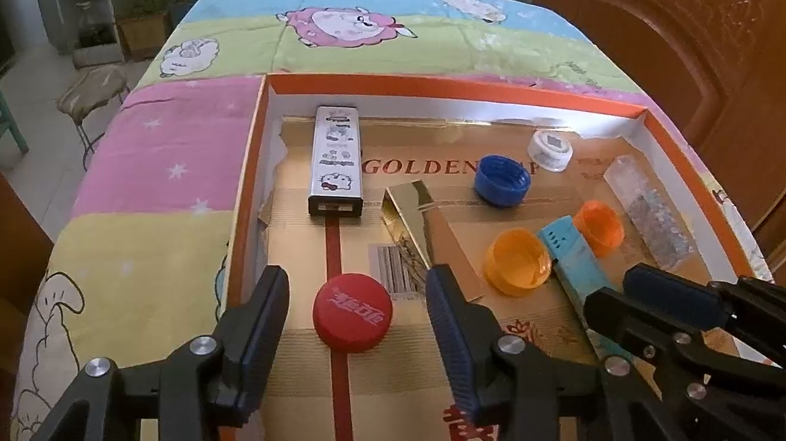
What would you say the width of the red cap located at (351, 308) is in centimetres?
2.9 cm

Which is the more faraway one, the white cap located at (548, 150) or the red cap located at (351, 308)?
The white cap

